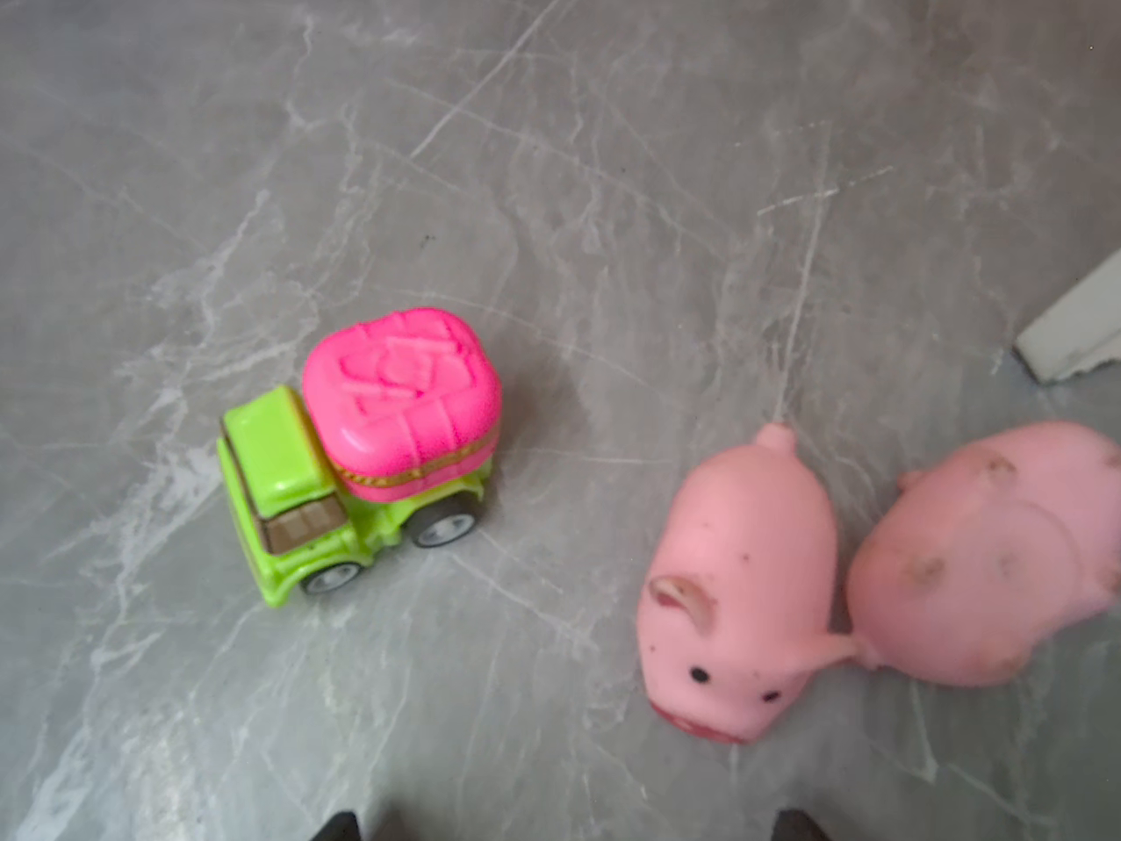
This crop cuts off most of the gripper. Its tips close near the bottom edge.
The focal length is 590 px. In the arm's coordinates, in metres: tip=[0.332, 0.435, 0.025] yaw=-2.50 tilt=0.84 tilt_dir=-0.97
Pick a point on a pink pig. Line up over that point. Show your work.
Pink pig: pixel (737, 593)
Where the gripper would land: (558, 832)
Error right in the image ≈ 0.027 m
Error up in the image ≈ 0.033 m
Image right, in the arm's axes = (cos(yaw), sin(yaw)) = (cos(-2.50), sin(-2.50)) = (-0.801, -0.598)
Image up, in the arm's axes = (-sin(yaw), cos(yaw)) = (0.598, -0.801)
Move = error right × image right + error up × image up = 0.027 × (-0.801, -0.598) + 0.033 × (0.598, -0.801) = (-0.002, -0.043) m
Goal = tip + move = (0.332, 0.435) + (-0.002, -0.043) = (0.330, 0.392) m
Distance to move = √((-0.002)² + (-0.043)²) = 0.043 m
Already lined up (within 0.02 m)? 0.043 ≥ 0.02, so no
